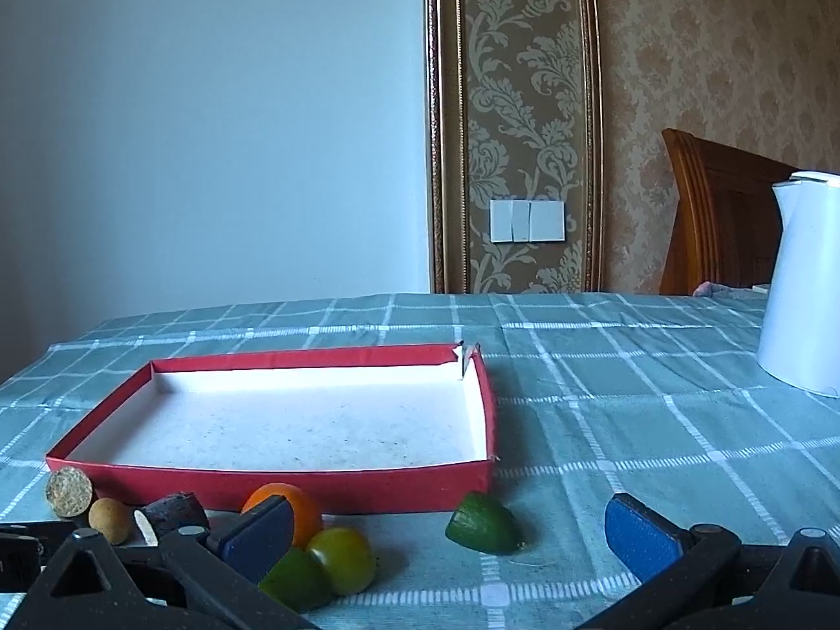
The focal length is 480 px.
Q1. Report the depth value at the white electric kettle seen at (837, 290). Answer in inches. Reply in plain English.
A1. Along the camera's viewing axis, the white electric kettle seen at (837, 290) is 14.5 inches out.

Q2. Not the length, the width: how wide is the green wedge seen at (485, 522) in inches? Reply in plain English.
A2. The estimated width of the green wedge seen at (485, 522) is 1.5 inches.

Q3. Could you estimate how far the green wedge seen at (485, 522) is from the camera in inches? Reply in plain English.
A3. The distance between the lens and the green wedge seen at (485, 522) is 9.2 inches.

